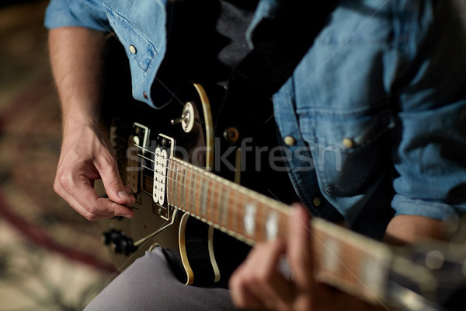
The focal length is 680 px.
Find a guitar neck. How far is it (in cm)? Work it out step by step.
Location: (272, 223)
Edges: (167, 175), (386, 277)
Span in the image = √((386 - 167)² + (277 - 175)²) = 242 px
Physical span ≈ 24.5 cm
Depth = focal length · physical span / span in the image = 680 · 24.5 / 242 = 68.8 cm
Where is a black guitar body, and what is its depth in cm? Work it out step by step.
Location: (220, 155)
Edges: (188, 83), (190, 281)
Span in the image = √((190 - 188)² + (281 - 83)²) = 198 px
Physical span ≈ 24.0 cm
Depth = focal length · physical span / span in the image = 680 · 24.0 / 198 = 82.4 cm
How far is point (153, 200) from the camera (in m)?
0.868
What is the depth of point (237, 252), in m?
0.838
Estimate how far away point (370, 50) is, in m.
0.718
